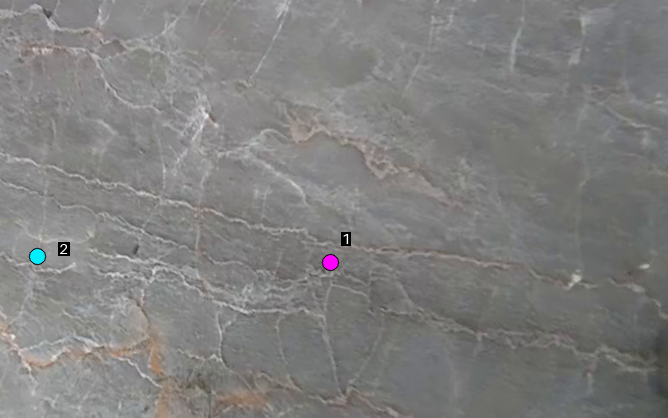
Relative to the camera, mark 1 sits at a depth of 15.5 centimetres.
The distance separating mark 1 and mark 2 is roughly 8.3 centimetres.
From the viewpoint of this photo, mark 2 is 14.6 centimetres away.
